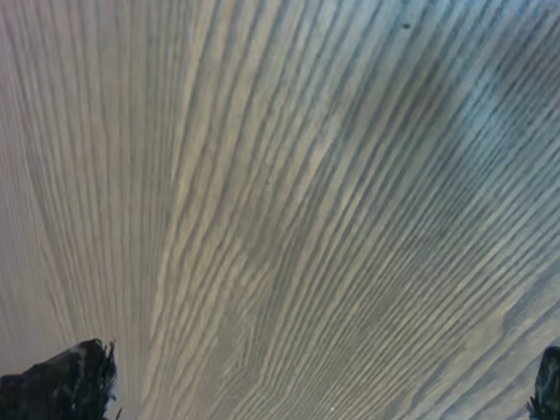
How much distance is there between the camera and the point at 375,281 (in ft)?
0.626

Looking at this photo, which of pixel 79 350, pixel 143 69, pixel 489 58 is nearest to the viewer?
pixel 79 350

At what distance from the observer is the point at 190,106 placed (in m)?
0.200

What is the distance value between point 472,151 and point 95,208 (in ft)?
0.799

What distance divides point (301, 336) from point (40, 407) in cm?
17.9

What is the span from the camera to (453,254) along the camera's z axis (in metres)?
0.161

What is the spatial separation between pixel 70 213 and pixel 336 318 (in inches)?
8.18

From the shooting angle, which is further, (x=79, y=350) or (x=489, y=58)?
(x=489, y=58)

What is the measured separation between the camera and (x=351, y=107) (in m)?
0.154

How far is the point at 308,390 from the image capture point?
269mm

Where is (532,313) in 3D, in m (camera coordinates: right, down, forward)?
(0.097, 0.040, 0.154)

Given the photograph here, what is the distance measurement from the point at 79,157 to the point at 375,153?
0.195 meters

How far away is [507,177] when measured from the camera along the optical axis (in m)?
0.135

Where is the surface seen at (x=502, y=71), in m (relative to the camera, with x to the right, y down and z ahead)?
(0.066, -0.041, 0.120)

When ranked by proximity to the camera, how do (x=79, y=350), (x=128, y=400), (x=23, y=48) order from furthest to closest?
(x=128, y=400) > (x=23, y=48) > (x=79, y=350)

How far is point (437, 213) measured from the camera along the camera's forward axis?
156 millimetres

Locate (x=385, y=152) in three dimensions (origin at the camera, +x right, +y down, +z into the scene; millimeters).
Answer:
(39, -21, 156)

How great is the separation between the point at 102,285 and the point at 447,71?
311 mm

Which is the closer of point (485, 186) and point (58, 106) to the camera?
point (485, 186)

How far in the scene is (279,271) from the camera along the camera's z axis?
0.737ft

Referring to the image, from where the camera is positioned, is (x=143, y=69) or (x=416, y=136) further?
(x=143, y=69)

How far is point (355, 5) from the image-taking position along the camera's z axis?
13.6 centimetres
